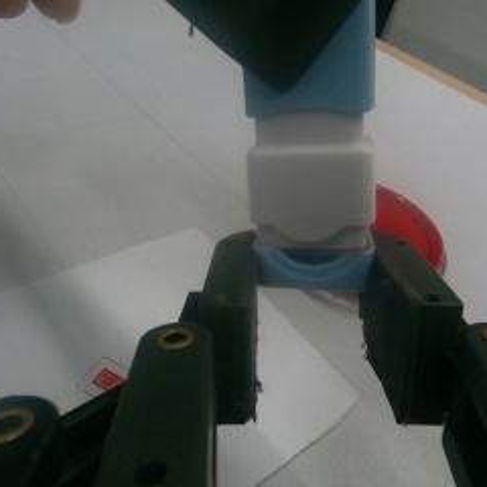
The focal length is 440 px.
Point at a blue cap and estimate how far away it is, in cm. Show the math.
Pixel: (313, 268)
Opposite edges: (259, 261), (370, 269)
Size in the image = sqrt((370 - 259)**2 + (269 - 261)**2) = 111 px
True size ~ 2.2 cm
Distance = focal length * true size / size in the image = 440 * 2.2 / 111 = 8.7 cm
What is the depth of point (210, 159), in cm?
24.8
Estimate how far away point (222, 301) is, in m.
0.07
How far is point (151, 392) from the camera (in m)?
0.06
